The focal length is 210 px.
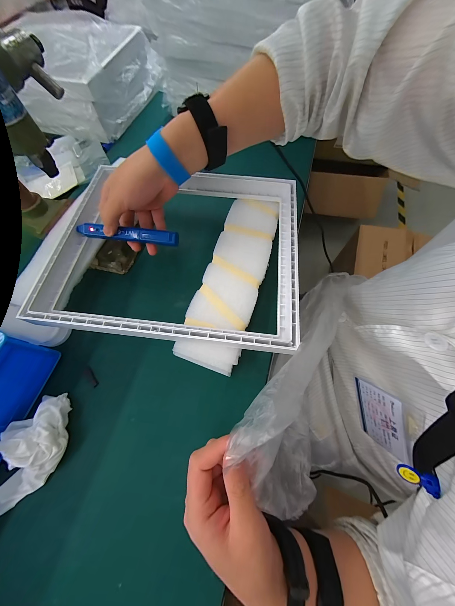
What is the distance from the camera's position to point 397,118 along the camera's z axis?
21.1 cm

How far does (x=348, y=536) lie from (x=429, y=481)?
0.458ft

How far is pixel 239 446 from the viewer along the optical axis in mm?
161

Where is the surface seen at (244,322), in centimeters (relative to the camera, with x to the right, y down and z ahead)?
(2.2, 2.6, 26.9)

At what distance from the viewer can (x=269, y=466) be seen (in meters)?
0.19

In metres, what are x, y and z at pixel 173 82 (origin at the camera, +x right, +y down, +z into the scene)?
(-0.118, -0.480, 0.451)

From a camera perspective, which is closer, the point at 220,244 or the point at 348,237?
the point at 220,244

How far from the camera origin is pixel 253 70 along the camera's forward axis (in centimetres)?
20.8

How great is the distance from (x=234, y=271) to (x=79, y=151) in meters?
0.46

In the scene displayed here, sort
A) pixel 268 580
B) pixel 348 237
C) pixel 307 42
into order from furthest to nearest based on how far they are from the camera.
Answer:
1. pixel 348 237
2. pixel 307 42
3. pixel 268 580

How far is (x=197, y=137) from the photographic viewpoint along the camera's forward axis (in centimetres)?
22.8

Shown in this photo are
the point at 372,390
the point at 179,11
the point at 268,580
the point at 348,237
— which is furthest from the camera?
the point at 348,237

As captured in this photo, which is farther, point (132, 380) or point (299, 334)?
point (132, 380)

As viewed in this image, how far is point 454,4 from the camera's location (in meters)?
0.16

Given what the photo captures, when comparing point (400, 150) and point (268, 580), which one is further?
point (400, 150)

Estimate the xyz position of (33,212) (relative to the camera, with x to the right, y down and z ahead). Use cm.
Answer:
(-31.2, -14.6, 33.4)

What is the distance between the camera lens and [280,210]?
13.20 inches

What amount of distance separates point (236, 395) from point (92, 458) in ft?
0.60

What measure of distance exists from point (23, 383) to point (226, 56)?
2.048ft

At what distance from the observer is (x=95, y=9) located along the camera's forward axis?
0.71 meters

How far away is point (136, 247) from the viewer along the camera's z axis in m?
0.31

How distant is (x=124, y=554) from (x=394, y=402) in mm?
332

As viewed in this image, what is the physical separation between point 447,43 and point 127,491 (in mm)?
506
